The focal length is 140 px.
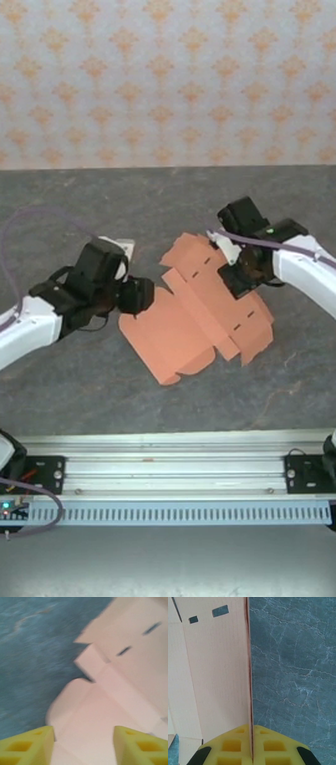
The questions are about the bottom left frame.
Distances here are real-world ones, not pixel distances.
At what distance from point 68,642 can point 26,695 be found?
0.378 ft

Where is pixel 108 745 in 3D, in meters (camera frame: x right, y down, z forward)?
(0.038, 0.103, 0.219)

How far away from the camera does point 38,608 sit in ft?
0.807

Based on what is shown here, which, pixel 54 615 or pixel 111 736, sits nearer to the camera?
pixel 111 736

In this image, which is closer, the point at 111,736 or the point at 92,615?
the point at 111,736

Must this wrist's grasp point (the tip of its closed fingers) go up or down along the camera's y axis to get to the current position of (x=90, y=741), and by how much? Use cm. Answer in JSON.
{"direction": "down", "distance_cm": 5.8}

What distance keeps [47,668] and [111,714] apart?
12.9cm

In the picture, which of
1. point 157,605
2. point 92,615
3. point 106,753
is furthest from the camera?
point 92,615

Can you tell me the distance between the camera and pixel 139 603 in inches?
6.65

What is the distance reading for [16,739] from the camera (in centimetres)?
7.1

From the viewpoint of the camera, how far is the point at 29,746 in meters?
0.068

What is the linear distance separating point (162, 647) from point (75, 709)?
0.504 ft

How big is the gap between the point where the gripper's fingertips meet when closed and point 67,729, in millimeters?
116

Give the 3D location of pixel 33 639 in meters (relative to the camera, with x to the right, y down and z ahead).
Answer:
(-0.085, -0.070, 0.228)

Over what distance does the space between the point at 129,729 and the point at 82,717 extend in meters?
0.132

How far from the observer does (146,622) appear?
0.595ft

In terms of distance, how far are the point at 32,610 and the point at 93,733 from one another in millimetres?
234

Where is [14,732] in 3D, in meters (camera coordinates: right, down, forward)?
(-0.096, 0.070, 0.185)

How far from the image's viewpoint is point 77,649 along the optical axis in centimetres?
24.8

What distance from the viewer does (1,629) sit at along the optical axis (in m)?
0.216

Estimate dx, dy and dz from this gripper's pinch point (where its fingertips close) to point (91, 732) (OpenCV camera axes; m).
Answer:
(0.013, 0.045, 0.120)

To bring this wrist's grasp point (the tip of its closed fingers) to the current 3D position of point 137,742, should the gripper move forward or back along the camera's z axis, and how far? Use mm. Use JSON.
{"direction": "back", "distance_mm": 24}

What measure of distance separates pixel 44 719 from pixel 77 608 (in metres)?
0.219

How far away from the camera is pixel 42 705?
20.6 centimetres

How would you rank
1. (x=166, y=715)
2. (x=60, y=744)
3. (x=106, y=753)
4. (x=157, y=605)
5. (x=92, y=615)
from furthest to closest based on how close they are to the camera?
(x=92, y=615)
(x=166, y=715)
(x=106, y=753)
(x=60, y=744)
(x=157, y=605)

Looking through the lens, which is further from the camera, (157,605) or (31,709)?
(31,709)

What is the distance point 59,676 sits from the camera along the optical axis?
0.740 feet
